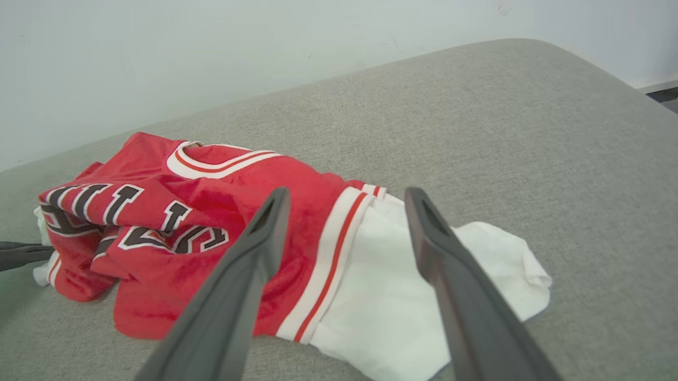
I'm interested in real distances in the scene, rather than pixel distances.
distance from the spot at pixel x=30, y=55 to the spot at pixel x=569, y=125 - 32.9 in
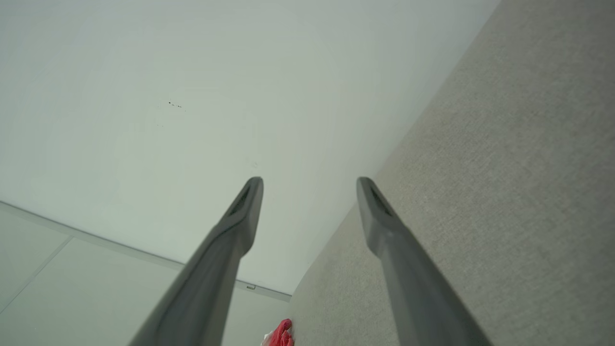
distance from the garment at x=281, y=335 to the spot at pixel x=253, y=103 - 22.6 in
